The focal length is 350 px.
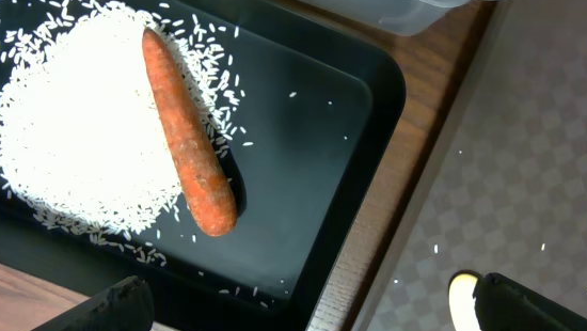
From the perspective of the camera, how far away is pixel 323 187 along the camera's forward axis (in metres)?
0.23

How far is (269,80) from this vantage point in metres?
0.22

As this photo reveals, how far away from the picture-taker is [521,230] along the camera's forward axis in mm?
226

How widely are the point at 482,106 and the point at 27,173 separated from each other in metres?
0.30

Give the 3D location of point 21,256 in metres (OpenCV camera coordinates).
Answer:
(-0.157, 0.053, 0.206)

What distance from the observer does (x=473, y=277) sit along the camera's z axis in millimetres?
227

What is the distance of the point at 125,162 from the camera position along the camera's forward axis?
22.8 centimetres

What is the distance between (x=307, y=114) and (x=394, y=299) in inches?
5.42

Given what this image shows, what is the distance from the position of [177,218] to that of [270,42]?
0.13 m

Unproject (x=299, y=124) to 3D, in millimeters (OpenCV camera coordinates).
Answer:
(4, -26, 225)

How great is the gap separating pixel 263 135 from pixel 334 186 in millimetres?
57

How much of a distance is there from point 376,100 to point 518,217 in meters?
0.12

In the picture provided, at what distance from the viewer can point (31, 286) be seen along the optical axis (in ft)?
0.79

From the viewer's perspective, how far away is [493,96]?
0.22 m

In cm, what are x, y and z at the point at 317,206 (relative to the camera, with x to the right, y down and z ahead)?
(1.6, 2.7, 22.8)

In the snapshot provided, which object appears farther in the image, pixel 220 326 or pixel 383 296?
pixel 383 296

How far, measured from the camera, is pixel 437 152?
224 millimetres

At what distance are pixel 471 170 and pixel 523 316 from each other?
0.553 ft

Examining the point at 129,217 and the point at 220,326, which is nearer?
the point at 220,326

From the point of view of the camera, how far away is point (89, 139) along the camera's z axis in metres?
0.23
